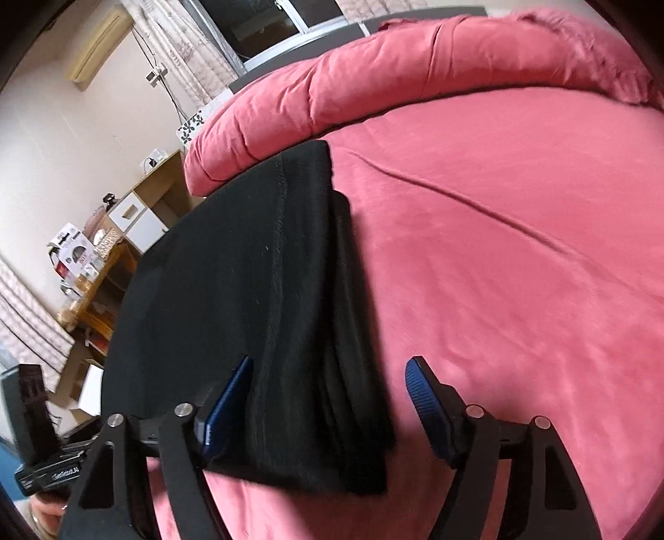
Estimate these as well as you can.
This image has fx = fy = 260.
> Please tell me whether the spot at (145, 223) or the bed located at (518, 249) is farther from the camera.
The spot at (145, 223), by depth.
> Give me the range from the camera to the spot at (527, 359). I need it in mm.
Roughly 99 millimetres from the viewpoint.
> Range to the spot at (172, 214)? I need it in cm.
It's 189.6 centimetres away.
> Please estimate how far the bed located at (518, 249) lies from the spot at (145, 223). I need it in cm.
170.1 centimetres or so.
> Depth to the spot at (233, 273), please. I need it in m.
0.159 metres or so.
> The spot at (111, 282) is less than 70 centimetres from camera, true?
no
